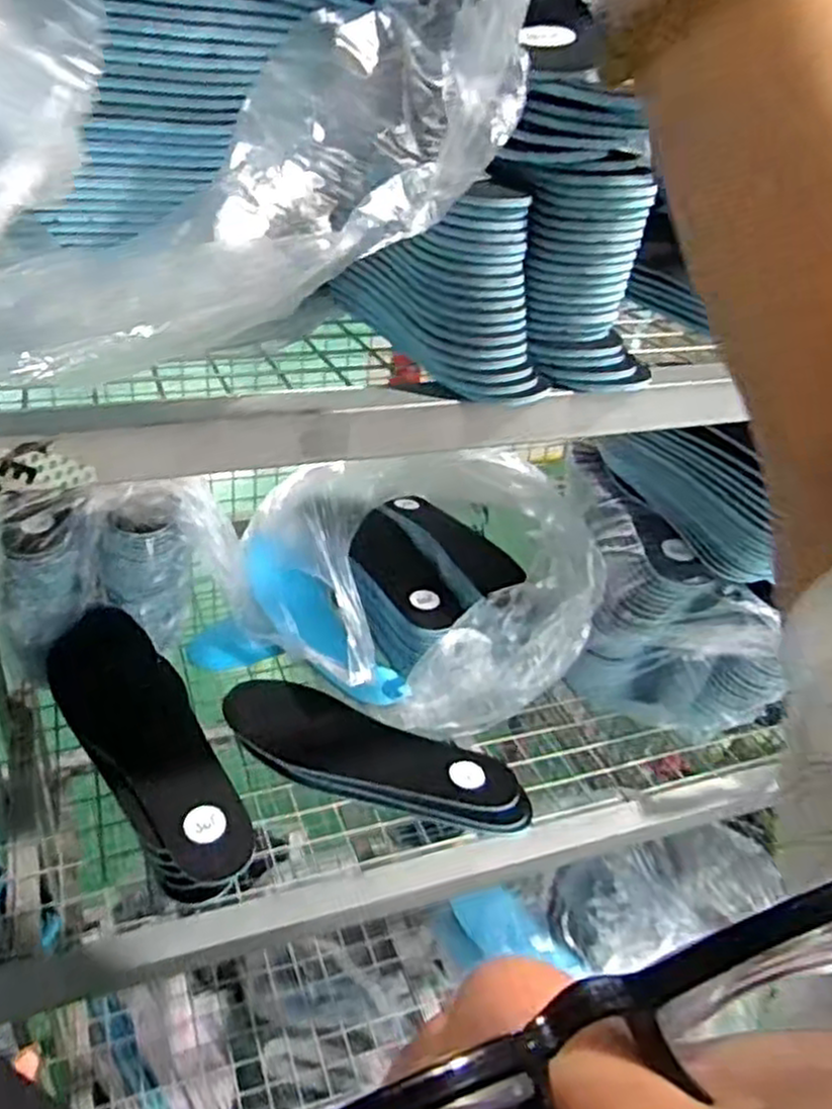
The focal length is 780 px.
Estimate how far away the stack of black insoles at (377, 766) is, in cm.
64.8
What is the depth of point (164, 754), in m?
0.56
